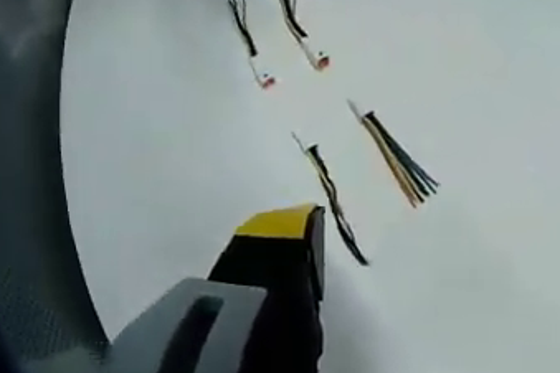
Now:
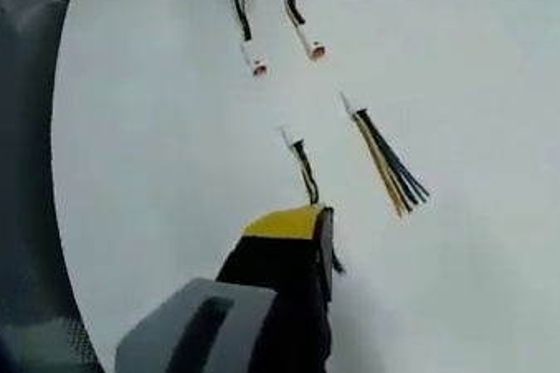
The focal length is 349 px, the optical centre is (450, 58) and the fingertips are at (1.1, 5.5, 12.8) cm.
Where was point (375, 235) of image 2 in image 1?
[388, 229]
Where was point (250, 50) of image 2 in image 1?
[257, 64]
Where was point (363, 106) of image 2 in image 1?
[370, 109]
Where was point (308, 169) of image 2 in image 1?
[324, 171]
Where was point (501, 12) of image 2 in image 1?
[489, 14]
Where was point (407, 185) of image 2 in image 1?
[418, 180]
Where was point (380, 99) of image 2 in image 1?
[386, 102]
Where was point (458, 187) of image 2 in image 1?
[463, 179]
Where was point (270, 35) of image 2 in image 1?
[274, 49]
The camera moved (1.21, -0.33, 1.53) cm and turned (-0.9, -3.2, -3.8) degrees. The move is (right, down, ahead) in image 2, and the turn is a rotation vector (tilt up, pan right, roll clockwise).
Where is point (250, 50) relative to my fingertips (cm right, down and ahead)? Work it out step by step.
Match in image 1: (257, 64)
Lens distortion: significant, but it mostly cancels in the depth
With the camera's turn undone = (257, 64) rotated by (0.9, 3.2, 3.8) degrees = (282, 47)
Shift in x = 282 - 250 = 32 px
Pixels from centre = 282 - 450 = -168 px
Depth = (focal length * move right - pixels from centre * move ahead) / shift = (349 * 1.21 - (-168) * 1.53) / 32 = (422.29 - (-257.04)) / 32 = 679.33 / 32 = 21.2 cm
Right of the camera ≈ -13.8 cm
Down from the camera ≈ -0.6 cm
Offset = (right, down, depth) - fingertips = (-13.8, -0.6, 21.2) - (1.1, 5.5, 12.8) = (-14.9, -6.1, 8.4) cm
Between the fingers? no
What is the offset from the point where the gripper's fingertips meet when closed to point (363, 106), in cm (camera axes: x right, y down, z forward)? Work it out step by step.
Match in image 1: (370, 109)
Lens distortion: small
With the camera's turn undone = (370, 109) rotated by (0.9, 3.2, 3.8) degrees = (387, 98)
Shift in x = 387 - 363 = 24 px
Pixels from centre = 387 - 450 = -63 px
Depth = (focal length * move right - pixels from centre * move ahead) / shift = (349 * 1.21 - (-63) * 1.53) / 24 = (422.29 - (-96.39)) / 24 = 518.68 / 24 = 21.6 cm
Right of the camera ≈ -5.5 cm
Down from the camera ≈ 3.1 cm
Offset = (right, down, depth) - fingertips = (-5.5, 3.1, 21.6) - (1.1, 5.5, 12.8) = (-6.6, -2.4, 8.8) cm
Between the fingers? no
